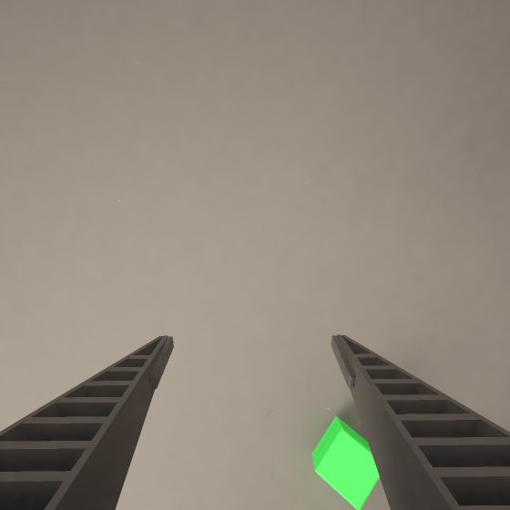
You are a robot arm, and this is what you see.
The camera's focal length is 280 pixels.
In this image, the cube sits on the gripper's right.
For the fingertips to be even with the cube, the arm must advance 9 mm.
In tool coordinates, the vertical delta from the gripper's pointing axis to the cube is 91 mm down.
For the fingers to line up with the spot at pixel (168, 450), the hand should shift 60 mm to the left.
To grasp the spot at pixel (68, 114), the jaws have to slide left.
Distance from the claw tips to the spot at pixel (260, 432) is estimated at 115 mm.
